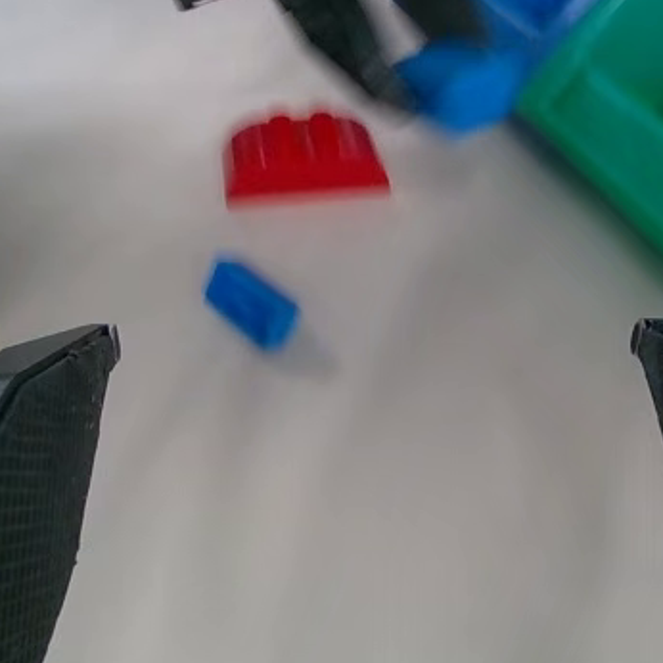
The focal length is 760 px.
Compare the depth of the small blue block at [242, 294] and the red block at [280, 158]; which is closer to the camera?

the small blue block

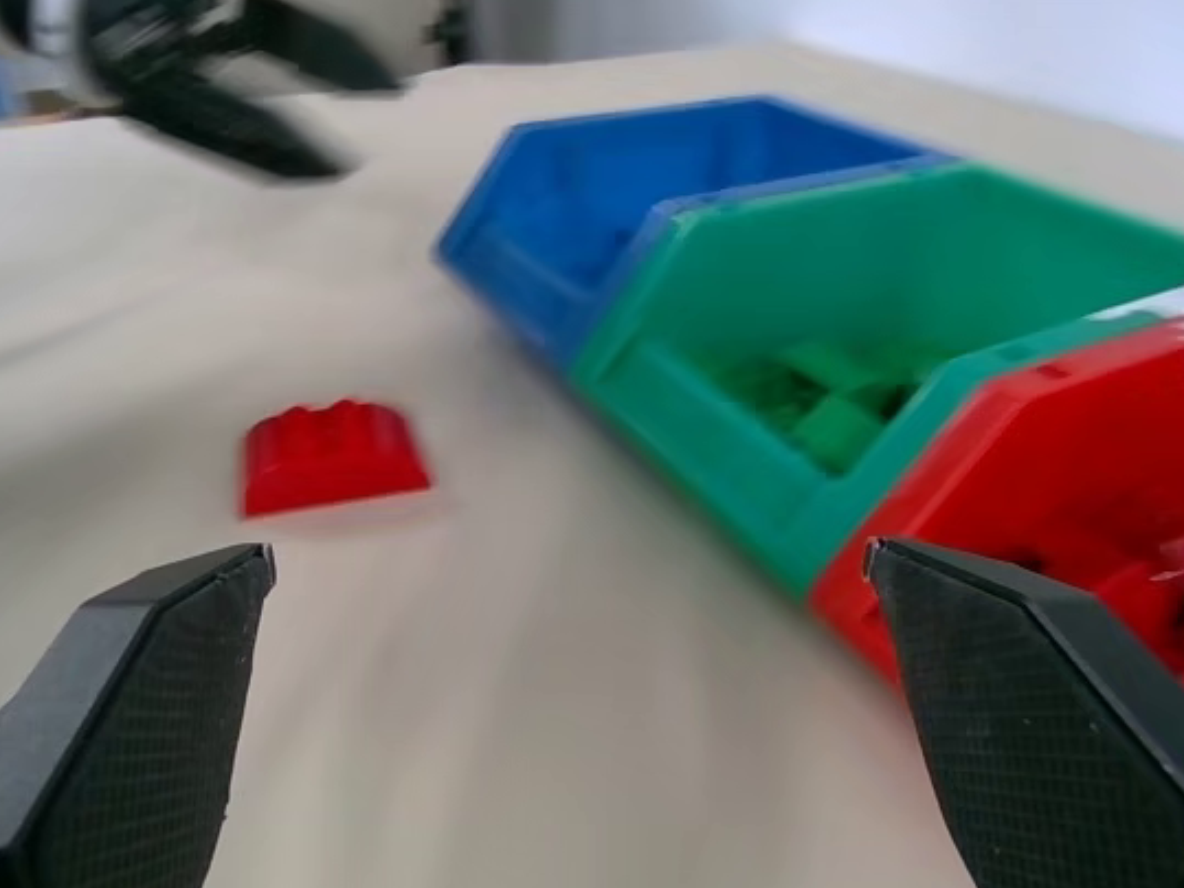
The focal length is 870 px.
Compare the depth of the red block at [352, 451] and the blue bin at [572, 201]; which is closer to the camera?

the red block

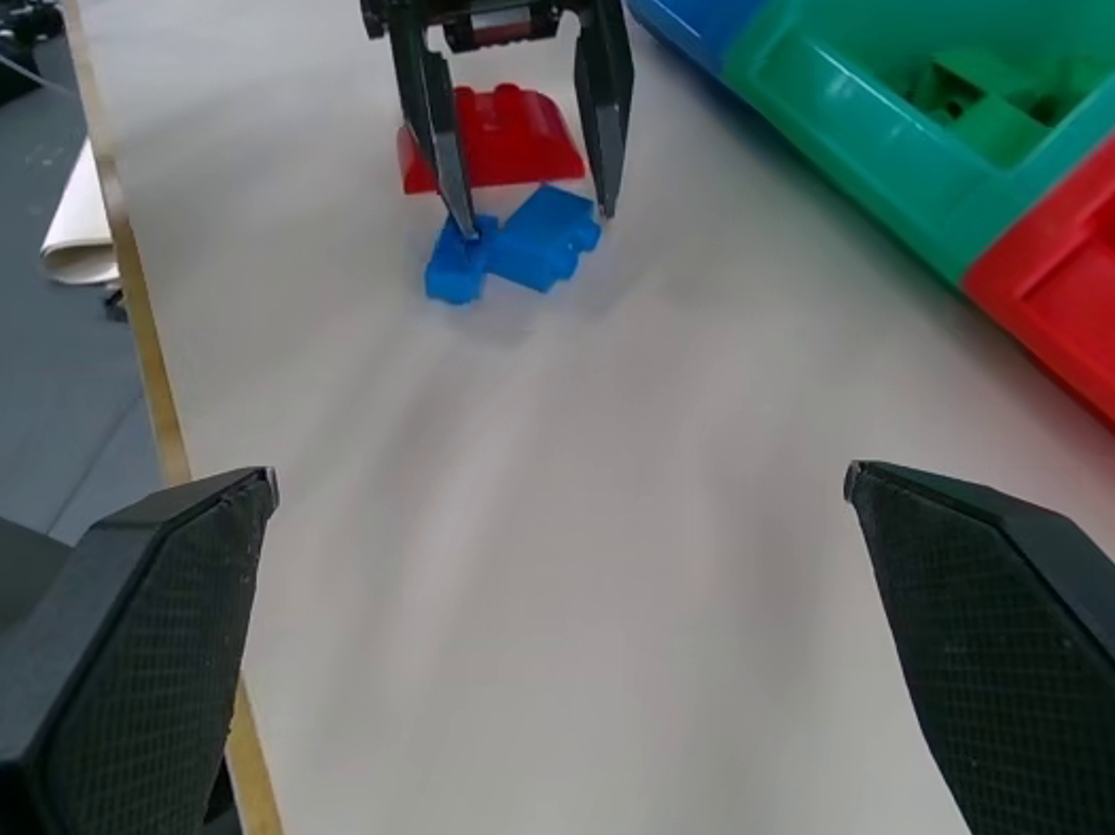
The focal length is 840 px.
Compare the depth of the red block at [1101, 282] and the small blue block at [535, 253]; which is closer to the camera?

the red block

